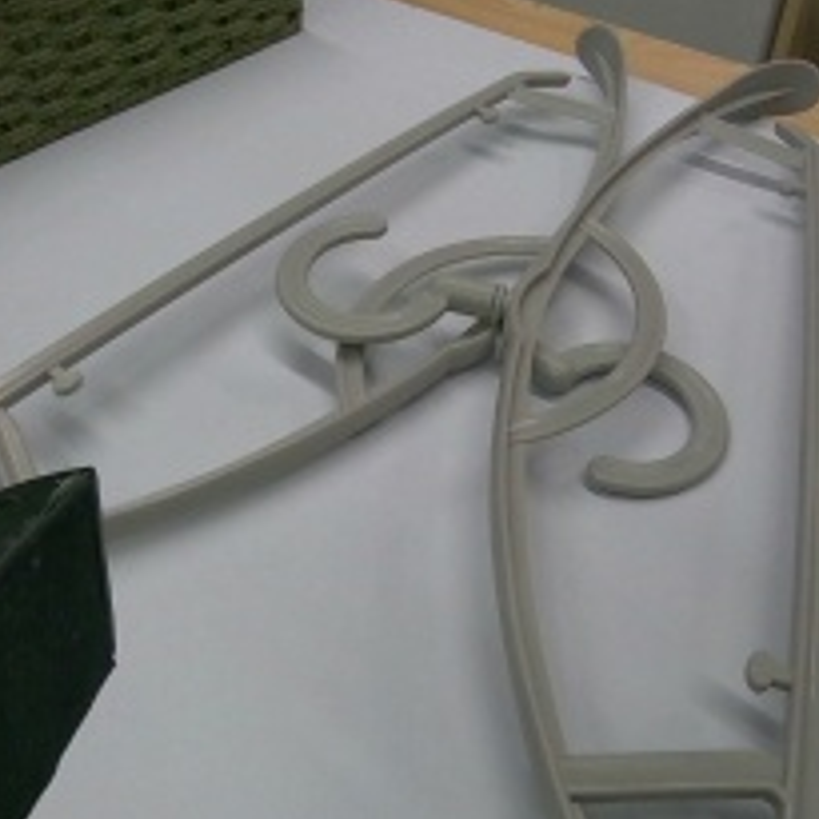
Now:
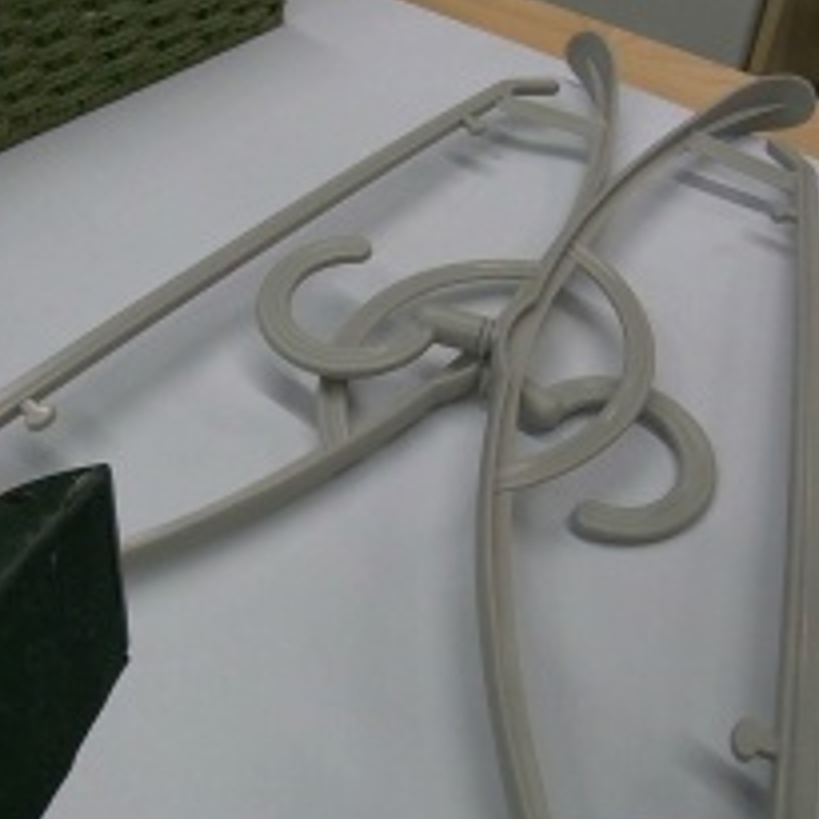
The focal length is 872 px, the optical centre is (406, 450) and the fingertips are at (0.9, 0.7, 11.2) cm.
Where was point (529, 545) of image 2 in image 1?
[543, 498]
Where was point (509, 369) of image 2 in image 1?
[522, 332]
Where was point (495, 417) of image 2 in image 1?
[508, 377]
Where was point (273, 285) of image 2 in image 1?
[293, 259]
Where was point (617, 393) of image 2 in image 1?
[627, 355]
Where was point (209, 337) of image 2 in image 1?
[231, 311]
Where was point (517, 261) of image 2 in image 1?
[528, 237]
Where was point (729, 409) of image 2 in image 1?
[740, 370]
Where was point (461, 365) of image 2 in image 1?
[475, 332]
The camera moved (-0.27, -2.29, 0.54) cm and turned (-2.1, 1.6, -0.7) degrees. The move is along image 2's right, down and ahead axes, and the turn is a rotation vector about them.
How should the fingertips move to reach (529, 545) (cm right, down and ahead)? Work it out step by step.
Match in image 1: (543, 498)
Lens distortion: small
Corrected for the turn = (543, 498) rotated by (2.1, -1.6, 0.7) degrees = (518, 467)
Disparity in y = 467 − 545 = -78 px
Pixels from centre = 467 − 450 = 17 px
Depth = (focal length × move down − pixels from centre × move ahead) ÷ disparity = (872 × (-2.29) − 17 × 0.54) ÷ (-78) = (-1996.88 − 9.18) ÷ (-78) = -2006.06 ÷ (-78) = 25.7 cm
Right of the camera = (x − centre x) × depth ÷ focal length = (529 − 406) × 25.7 ÷ 872 = 3.6 cm
Down from the camera = (y − centre y) × depth ÷ focal length = (545 − 450) × 25.7 ÷ 872 = 2.8 cm
From the fingertips = (right, down, depth) − fingertips = (3.6, 2.8, 25.7) − (0.9, 0.7, 11.2) = (2.7, 2.1, 14.5) cm
Between the fingers? no
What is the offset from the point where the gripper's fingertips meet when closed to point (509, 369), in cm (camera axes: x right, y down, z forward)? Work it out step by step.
Match in image 1: (522, 332)
Lens distortion: small
Corrected for the turn = (522, 332) rotated by (2.1, -1.6, 0.7) degrees = (500, 301)
Disparity in y = 301 − 369 = -68 px
Pixels from centre = 301 − 450 = -149 px
Depth = (focal length × move down − pixels from centre × move ahead) ÷ disparity = (872 × (-2.29) − (-149) × 0.54) ÷ (-68) = (-1996.88 − (-80.46)) ÷ (-68) = -1916.42 ÷ (-68) = 28.2 cm
Right of the camera = (x − centre x) × depth ÷ focal length = (509 − 406) × 28.2 ÷ 872 = 3.3 cm
Down from the camera = (y − centre y) × depth ÷ focal length = (369 − 450) × 28.2 ÷ 872 = -2.6 cm
From the fingertips = (right, down, depth) − fingertips = (3.3, -2.6, 28.2) − (0.9, 0.7, 11.2) = (2.4, -3.3, 17.0) cm
Between the fingers? no
